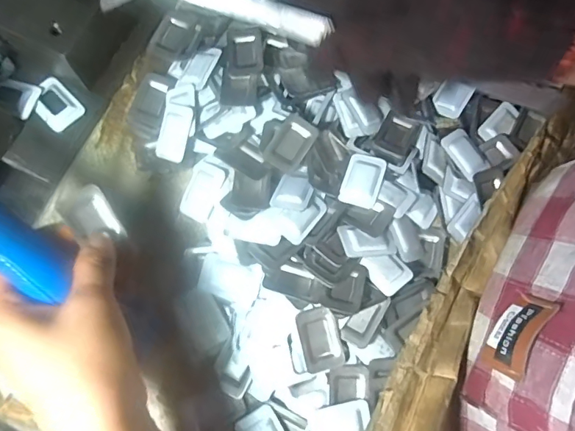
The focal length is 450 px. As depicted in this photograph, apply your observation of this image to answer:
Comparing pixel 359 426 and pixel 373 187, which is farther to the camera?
pixel 373 187

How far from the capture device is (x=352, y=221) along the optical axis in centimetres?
31.7

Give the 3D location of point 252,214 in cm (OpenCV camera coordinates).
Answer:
(-2.4, -0.1, 30.6)

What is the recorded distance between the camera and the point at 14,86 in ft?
1.053

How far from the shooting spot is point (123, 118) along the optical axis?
1.095 feet

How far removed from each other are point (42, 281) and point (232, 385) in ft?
0.435

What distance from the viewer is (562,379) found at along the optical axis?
0.661ft

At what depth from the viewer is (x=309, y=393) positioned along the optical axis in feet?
0.970

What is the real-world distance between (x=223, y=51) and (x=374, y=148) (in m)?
0.137

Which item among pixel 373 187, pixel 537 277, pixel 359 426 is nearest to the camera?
pixel 537 277

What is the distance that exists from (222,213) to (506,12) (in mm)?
205

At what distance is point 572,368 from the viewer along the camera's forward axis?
0.654 feet

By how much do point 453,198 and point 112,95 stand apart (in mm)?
266

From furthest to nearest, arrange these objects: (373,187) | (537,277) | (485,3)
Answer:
(373,187) > (537,277) > (485,3)

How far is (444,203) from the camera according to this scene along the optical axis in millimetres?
336

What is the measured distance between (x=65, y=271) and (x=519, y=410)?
0.800ft

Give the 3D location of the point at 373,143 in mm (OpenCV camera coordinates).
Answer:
(64, -54, 337)

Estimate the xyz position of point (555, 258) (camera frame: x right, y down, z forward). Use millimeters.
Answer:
(146, 23, 246)

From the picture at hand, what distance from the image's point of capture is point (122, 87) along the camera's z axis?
1.104 feet

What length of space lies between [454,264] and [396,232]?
4.4cm

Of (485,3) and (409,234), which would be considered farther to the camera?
(409,234)

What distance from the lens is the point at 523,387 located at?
22.0 cm
